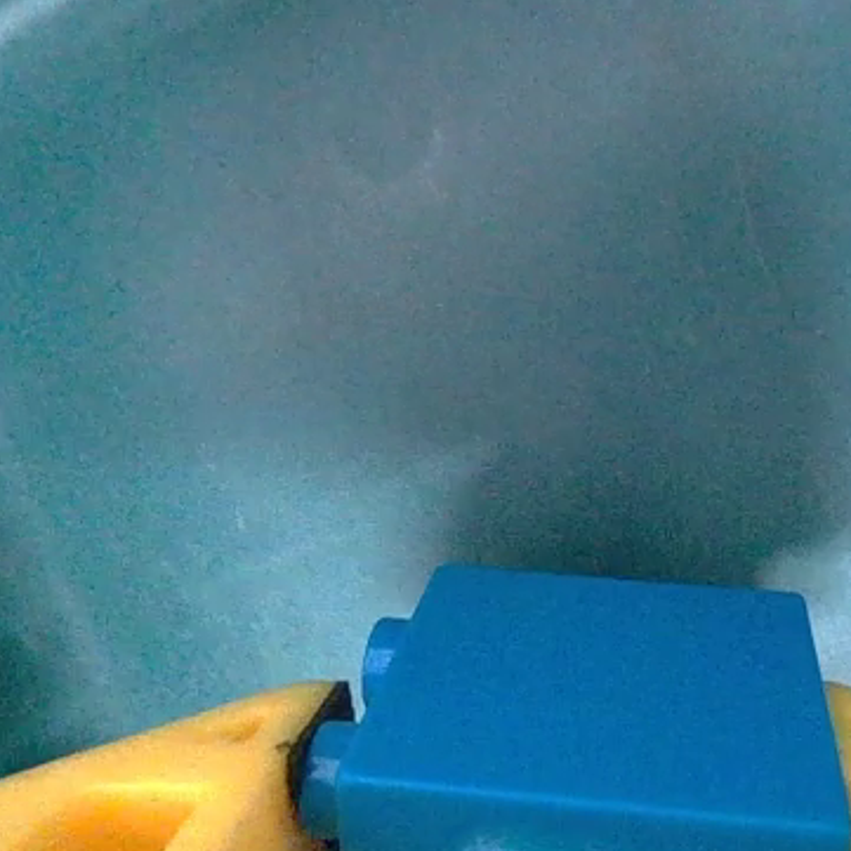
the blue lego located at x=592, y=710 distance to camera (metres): 0.07
